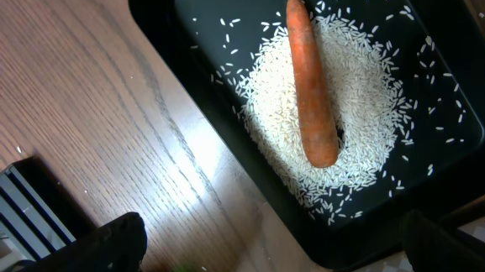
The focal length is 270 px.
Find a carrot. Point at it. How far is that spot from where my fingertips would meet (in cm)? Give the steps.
Where the fingertips would meet: at (268, 226), depth ≈ 9.5 cm
Carrot: at (316, 120), depth ≈ 20.9 cm
Ahead = object depth - fingertip depth = 20.9 - 9.5 = 11.4 cm
Right of the fingertips ≈ 3.6 cm
Down from the fingertips ≈ -4.1 cm
Total distance = sqrt(ahead^2 + right^2 + down^2) = sqrt(11.4^2 + 3.6^2 + (-4.1)^2) = 12.6 cm
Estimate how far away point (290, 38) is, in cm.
20.8
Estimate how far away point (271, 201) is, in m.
0.224
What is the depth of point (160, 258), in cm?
28.0
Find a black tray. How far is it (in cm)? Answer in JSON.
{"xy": [479, 164], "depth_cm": 22.1}
